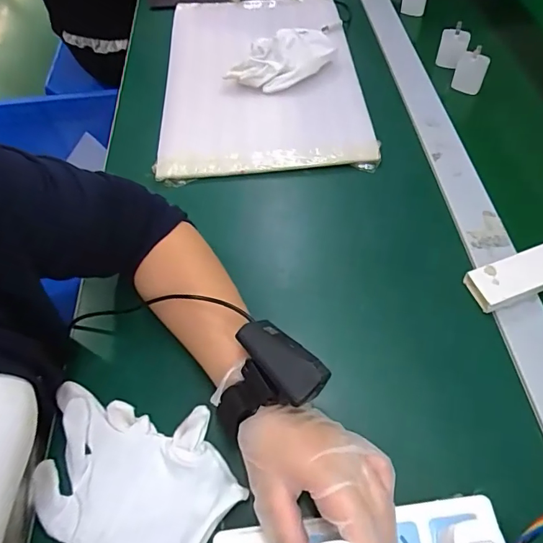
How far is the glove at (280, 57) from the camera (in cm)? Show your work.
Edges: (229, 80), (324, 32)
Actual size ~ 15.2 cm
Apparent size = sqrt((324 - 229)**2 + (80 - 32)**2) = 106 px
Focal length ~ 430 px
Distance = focal length * actual size / apparent size = 430 * 15.2 / 106 = 61.7 cm
